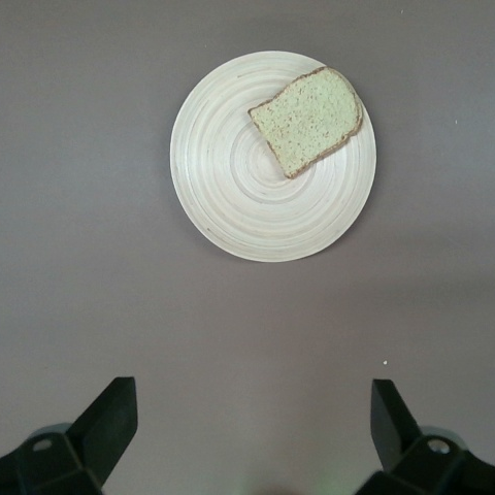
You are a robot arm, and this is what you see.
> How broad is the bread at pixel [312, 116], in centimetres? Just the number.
14.2
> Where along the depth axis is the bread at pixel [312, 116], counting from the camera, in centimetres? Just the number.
57.1
